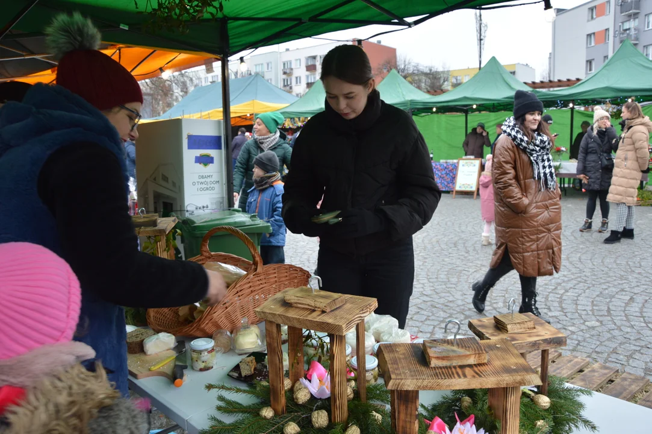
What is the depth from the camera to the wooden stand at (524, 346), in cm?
130.9
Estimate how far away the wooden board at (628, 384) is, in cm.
179.0
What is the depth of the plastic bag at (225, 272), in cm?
200.8
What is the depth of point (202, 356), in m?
1.617
